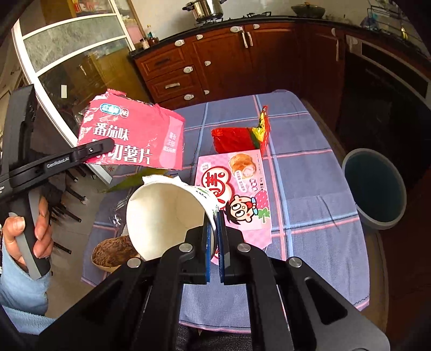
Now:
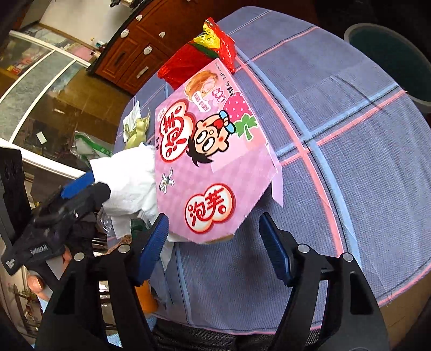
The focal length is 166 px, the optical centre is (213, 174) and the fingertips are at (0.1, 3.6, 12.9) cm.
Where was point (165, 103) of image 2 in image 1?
[210, 159]
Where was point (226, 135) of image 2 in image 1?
[252, 214]
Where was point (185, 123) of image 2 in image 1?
[226, 189]
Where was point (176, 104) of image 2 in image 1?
[220, 169]
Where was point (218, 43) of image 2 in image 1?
[263, 135]
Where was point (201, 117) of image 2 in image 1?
[239, 193]
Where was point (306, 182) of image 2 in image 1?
[277, 250]
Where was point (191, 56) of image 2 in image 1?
[243, 137]
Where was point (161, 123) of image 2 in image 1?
[204, 175]
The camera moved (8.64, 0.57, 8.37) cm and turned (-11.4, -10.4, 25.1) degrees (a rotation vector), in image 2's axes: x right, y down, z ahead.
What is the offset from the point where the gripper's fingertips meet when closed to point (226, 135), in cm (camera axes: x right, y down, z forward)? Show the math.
Same point in image 1: (252, 214)
Lens distortion: small
Without the rotation = (252, 214) rotated by (11.4, 10.4, -25.1) degrees = (291, 155)
Shift in x = 291 − 226 = 65 px
Pixels from centre = 291 − 213 = 78 px
Depth = (focal length × move right − pixels from centre × move ahead) ÷ shift = (166 × 8.64 − 78 × 8.37) ÷ 65 = (1434.24 − 652.86) ÷ 65 = 781.38 ÷ 65 = 12.0 cm
Right of the camera = (x − centre x) × depth ÷ focal length = (226 − 213) × 12.0 ÷ 166 = 0.9 cm
Down from the camera = (y − centre y) × depth ÷ focal length = (135 − 174) × 12.0 ÷ 166 = -2.8 cm
From the fingertips = (right, down, depth) − fingertips = (0.9, -2.8, 12.0) − (0.1, 3.6, 12.9) = (0.8, -6.4, -0.9) cm
Would the fingertips close on that exact spot? no
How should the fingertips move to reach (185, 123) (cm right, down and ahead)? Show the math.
Same point in image 1: (226, 189)
Lens distortion: small
Without the rotation = (226, 189) rotated by (11.4, 10.4, -25.1) degrees = (254, 143)
Shift in x = 254 − 185 = 69 px
Pixels from centre = 254 − 213 = 41 px
Depth = (focal length × move right − pixels from centre × move ahead) ÷ shift = (166 × 8.64 − 41 × 8.37) ÷ 69 = (1434.24 − 343.17) ÷ 69 = 1091.07 ÷ 69 = 15.8 cm
Right of the camera ≈ -2.8 cm
Down from the camera ≈ -5.0 cm
From the fingertips = (right, down, depth) − fingertips = (-2.8, -5.0, 15.8) − (0.1, 3.6, 12.9) = (-2.9, -8.6, 2.9) cm
Would the fingertips close on that exact spot? no
